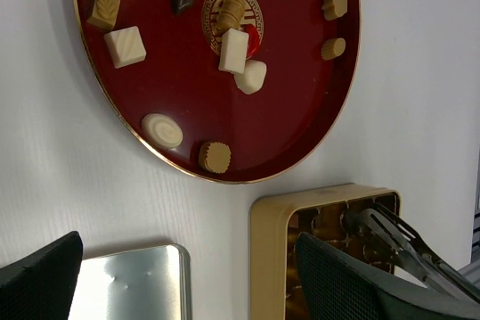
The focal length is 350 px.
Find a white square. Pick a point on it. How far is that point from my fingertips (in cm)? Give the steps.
Where the fingertips would meet: at (187, 240), depth: about 14.9 cm
White square: at (125, 43), depth: about 27.3 cm
Forward = object depth - fingertip depth = 27.3 - 14.9 = 12.4 cm
Right of the fingertips: about -5.2 cm
Down from the fingertips: about -13.9 cm
Straight-line distance = sqrt(forward^2 + right^2 + down^2) = sqrt(12.4^2 + (-5.2)^2 + (-13.9)^2) = 19.3 cm
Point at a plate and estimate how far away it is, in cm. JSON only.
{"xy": [271, 127], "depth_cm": 36.9}
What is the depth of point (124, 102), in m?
0.293
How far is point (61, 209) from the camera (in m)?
0.284
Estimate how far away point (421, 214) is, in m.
0.541
